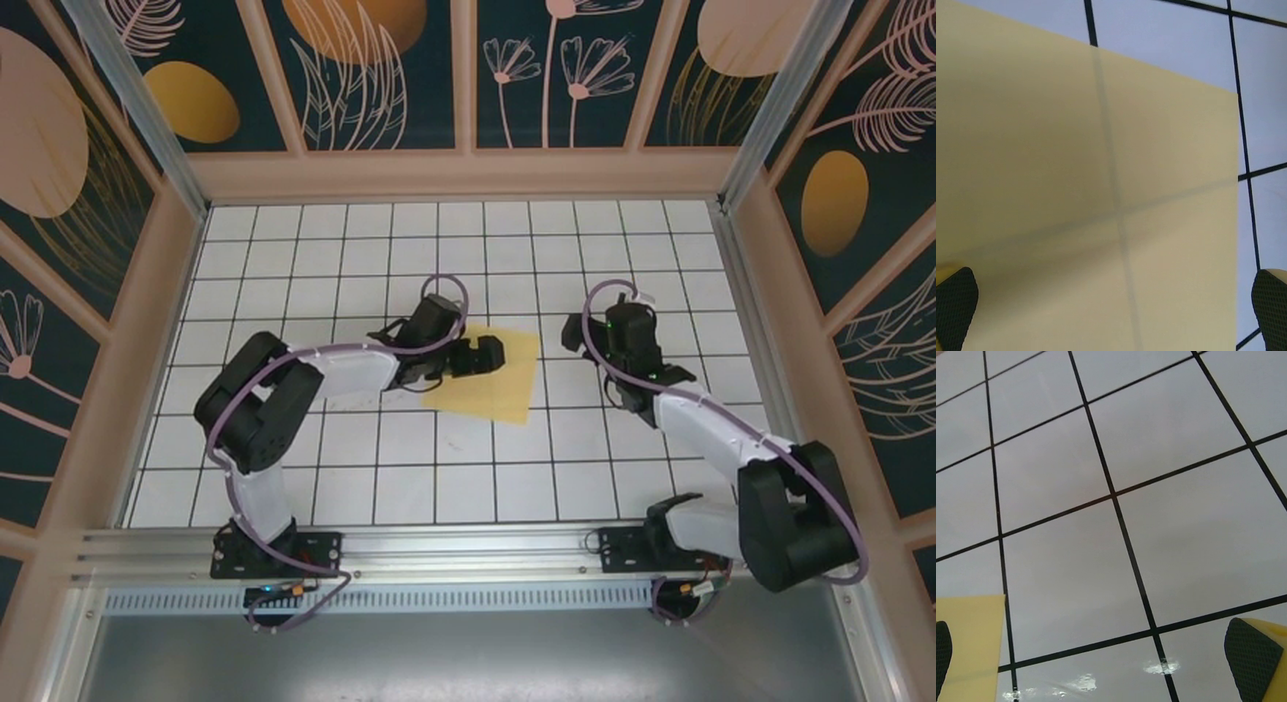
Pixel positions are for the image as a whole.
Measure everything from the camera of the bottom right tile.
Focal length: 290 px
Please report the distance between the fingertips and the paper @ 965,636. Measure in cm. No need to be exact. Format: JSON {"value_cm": 16}
